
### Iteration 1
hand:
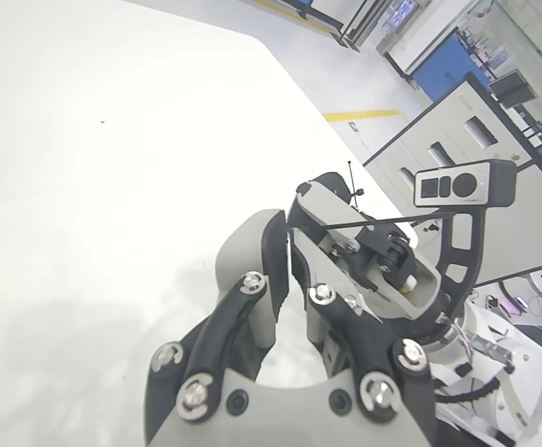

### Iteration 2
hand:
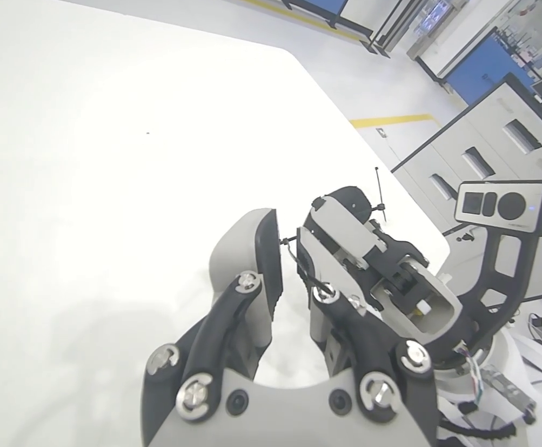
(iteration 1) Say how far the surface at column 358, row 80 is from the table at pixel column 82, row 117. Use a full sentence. distance from the surface at column 358, row 80 to the table at pixel column 82, row 117 is roughly 3.03 m
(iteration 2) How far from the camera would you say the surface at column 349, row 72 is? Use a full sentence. The camera is separated from the surface at column 349, row 72 by 2.25 m.
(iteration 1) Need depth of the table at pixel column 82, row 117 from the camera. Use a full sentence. Looking through the camera, the table at pixel column 82, row 117 is about 0.24 m away.
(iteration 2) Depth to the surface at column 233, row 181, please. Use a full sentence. Looking through the camera, the surface at column 233, row 181 is about 0.30 m away.
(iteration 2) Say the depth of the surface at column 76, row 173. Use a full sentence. The surface at column 76, row 173 lies at roughly 0.22 m from the camera.
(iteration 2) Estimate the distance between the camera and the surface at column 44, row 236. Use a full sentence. The surface at column 44, row 236 lies at roughly 0.19 m from the camera.
